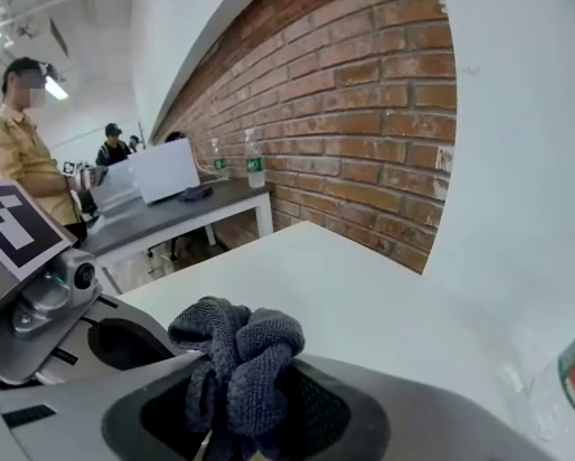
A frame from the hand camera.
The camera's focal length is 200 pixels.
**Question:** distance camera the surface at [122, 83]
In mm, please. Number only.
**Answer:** 2835

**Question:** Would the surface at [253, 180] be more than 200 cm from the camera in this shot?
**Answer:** no

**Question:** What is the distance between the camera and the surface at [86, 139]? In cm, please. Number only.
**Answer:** 272.3

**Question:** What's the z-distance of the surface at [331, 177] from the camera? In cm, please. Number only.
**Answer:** 55.6

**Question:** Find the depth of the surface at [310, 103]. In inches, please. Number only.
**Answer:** 20.1

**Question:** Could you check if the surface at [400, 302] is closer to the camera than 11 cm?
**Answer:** no

